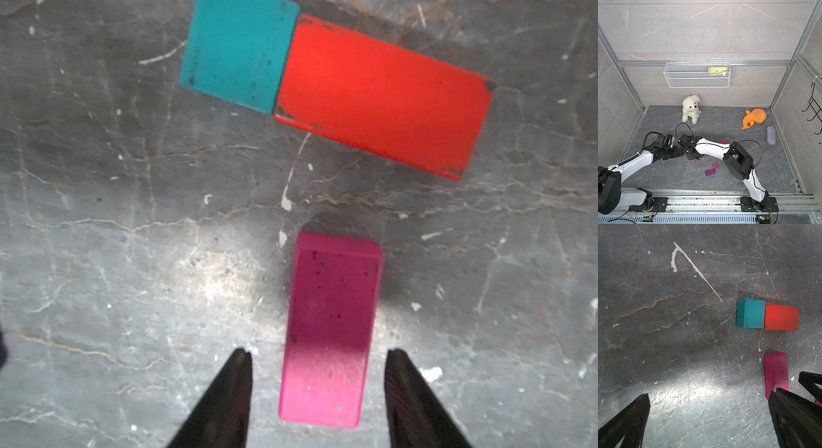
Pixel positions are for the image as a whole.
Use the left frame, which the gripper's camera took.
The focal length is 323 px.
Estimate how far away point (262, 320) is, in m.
0.122
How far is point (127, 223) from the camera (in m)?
0.117
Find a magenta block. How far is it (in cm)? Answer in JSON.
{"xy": [332, 325], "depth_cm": 10.3}
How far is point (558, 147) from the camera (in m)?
0.109
